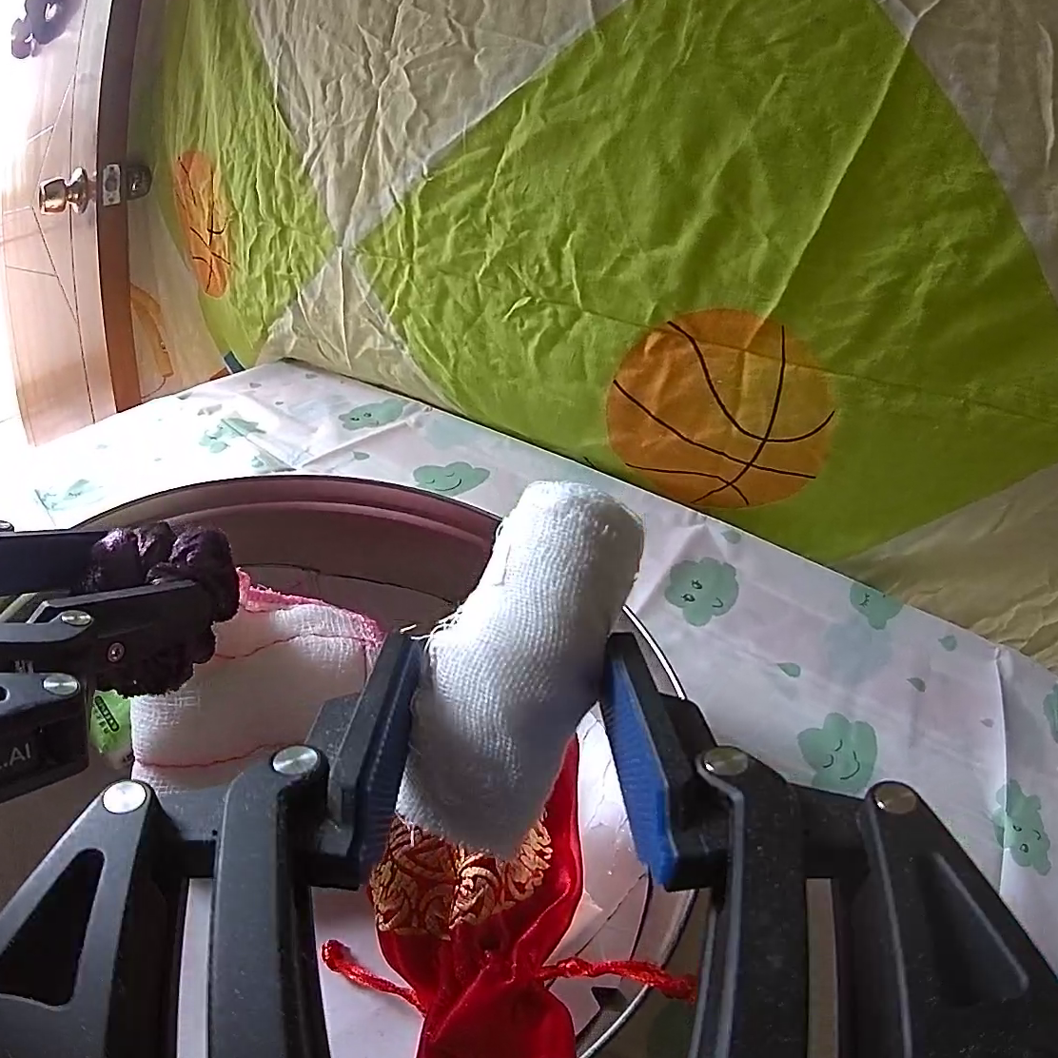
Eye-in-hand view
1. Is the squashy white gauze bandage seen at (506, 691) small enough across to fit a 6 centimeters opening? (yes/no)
Yes.
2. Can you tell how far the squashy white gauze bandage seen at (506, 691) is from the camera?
9.8 centimeters.
